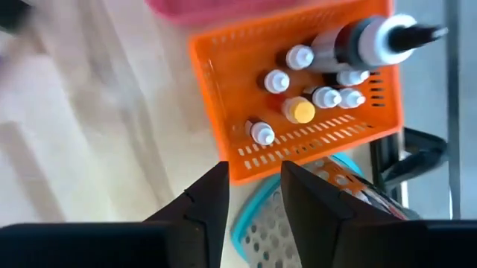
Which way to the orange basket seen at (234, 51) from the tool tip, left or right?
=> left
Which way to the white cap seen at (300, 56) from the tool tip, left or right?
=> right
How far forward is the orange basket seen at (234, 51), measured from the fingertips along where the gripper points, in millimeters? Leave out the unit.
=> 132
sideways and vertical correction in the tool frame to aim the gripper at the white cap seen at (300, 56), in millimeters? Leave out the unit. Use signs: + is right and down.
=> 38, -46
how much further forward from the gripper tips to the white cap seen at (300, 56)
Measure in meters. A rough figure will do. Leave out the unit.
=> 0.10
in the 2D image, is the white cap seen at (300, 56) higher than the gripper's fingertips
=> yes
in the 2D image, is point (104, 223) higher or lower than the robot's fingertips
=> lower
